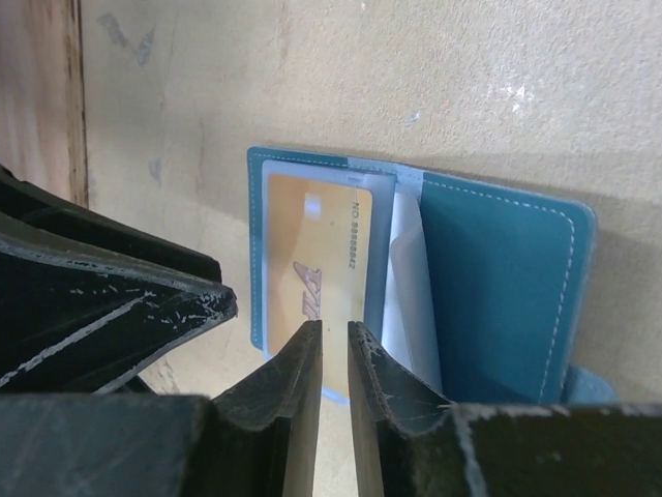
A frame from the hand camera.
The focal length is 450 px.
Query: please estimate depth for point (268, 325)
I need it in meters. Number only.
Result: 0.208
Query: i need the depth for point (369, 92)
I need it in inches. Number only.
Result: 6.6
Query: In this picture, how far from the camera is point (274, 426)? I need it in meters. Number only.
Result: 0.060
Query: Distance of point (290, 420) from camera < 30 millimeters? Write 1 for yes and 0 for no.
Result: 0
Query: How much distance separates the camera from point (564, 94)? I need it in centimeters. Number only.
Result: 12.4
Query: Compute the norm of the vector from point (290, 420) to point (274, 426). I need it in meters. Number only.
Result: 0.007
